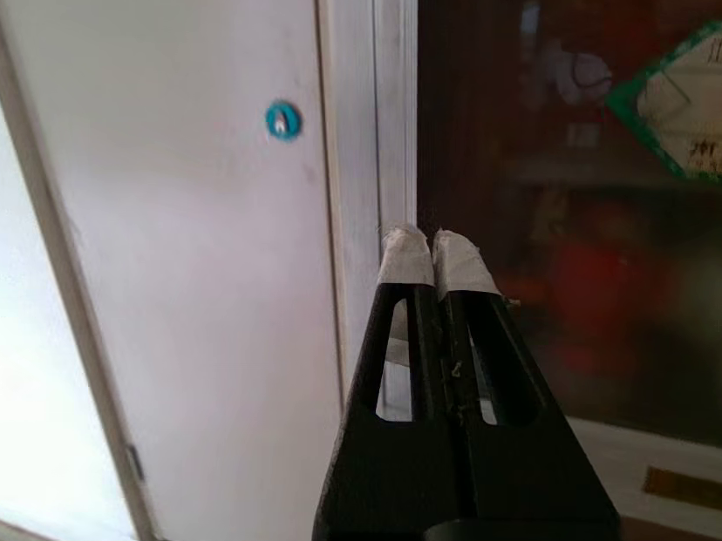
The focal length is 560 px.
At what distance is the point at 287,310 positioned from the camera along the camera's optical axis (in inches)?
36.01

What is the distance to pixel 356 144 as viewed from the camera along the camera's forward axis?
0.510m

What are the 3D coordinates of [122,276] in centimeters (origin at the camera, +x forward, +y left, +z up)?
(104.0, 43.3, -1.1)

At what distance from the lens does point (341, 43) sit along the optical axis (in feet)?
1.548

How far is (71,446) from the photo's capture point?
1296 mm

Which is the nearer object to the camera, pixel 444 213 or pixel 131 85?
pixel 444 213

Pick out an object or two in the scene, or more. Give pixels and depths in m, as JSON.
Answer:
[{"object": "door", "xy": [695, 320], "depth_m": 0.473}]

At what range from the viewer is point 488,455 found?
0.243 feet

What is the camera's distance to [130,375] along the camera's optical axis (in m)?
1.162

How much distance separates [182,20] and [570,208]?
59.0 cm

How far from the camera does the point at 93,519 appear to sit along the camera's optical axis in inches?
55.42

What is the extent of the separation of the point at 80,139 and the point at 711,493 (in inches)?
39.26

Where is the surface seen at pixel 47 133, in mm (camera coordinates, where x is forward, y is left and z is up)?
(964, 527, 231)

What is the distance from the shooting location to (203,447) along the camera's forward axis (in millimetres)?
1168

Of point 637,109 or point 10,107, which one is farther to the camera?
point 10,107

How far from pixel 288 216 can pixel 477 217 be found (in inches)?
15.57

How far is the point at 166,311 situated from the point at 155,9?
506 millimetres

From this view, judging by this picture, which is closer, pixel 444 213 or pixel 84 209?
pixel 444 213
